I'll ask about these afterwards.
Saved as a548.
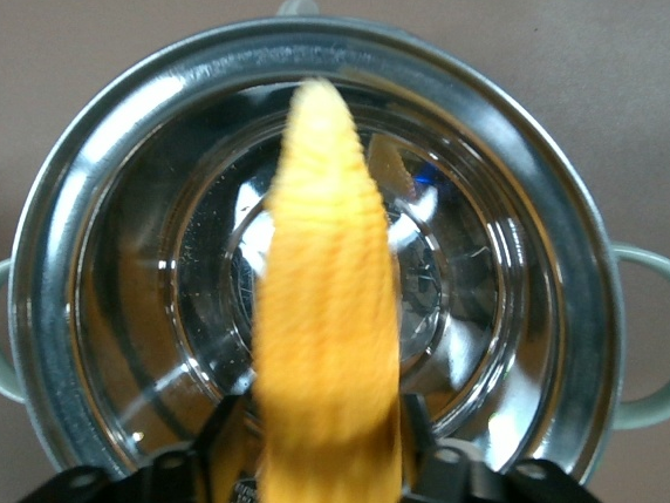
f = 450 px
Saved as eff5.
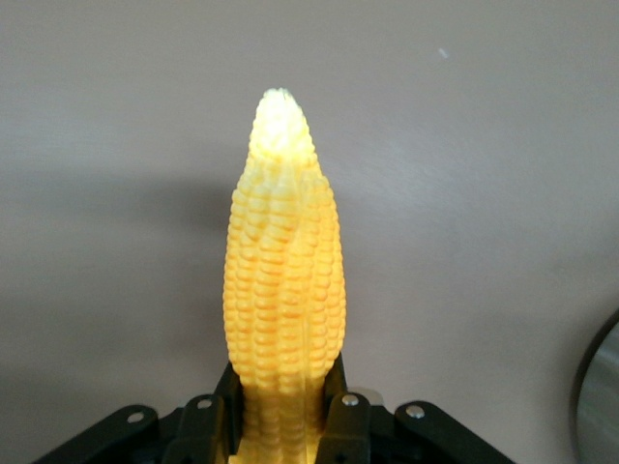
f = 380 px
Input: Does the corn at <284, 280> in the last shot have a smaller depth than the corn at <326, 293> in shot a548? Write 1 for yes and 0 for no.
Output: 1
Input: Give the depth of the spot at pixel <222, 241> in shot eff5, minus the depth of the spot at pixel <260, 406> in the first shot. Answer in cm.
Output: 10.1 cm.
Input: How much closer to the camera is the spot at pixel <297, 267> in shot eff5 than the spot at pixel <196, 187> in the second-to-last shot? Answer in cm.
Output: 10.8 cm.
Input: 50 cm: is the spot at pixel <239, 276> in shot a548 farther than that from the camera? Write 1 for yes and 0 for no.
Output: 0
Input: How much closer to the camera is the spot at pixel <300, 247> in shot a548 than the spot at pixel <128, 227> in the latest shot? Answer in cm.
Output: 11.0 cm.
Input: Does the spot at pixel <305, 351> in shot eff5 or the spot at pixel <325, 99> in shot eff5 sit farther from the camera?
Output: The spot at pixel <325, 99> in shot eff5.
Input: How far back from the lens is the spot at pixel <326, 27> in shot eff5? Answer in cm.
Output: 25.7 cm.
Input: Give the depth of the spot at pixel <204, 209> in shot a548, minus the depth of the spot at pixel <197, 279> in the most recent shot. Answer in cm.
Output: -3.8 cm.
